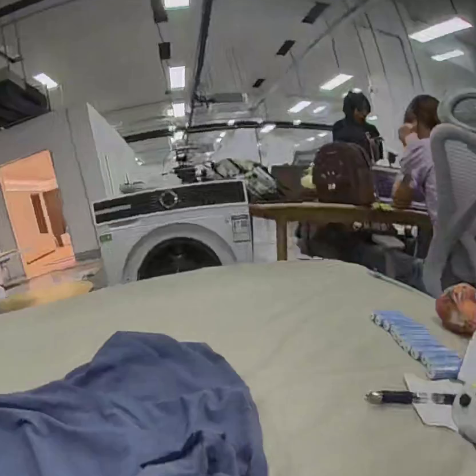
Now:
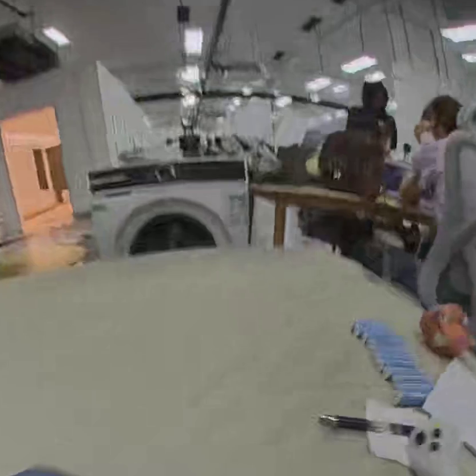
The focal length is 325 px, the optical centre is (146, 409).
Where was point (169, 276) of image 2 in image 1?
[183, 292]
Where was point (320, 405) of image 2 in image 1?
[360, 385]
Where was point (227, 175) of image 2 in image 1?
[227, 197]
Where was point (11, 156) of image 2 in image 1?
[10, 201]
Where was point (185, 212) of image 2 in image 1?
[189, 236]
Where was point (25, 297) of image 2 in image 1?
[40, 321]
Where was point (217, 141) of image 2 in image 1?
[213, 166]
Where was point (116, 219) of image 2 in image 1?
[123, 248]
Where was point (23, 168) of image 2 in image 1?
[22, 213]
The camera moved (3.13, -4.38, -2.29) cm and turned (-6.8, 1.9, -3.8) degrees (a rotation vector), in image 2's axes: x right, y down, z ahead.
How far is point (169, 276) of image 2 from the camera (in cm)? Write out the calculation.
Same point in image 1: (183, 292)
Lens distortion: too large to triangulate
Depth by eye ≈ 71.5 cm
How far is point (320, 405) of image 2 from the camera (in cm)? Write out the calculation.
Same point in image 1: (360, 385)
Lens distortion: too large to triangulate
Depth by eye ≈ 33.3 cm
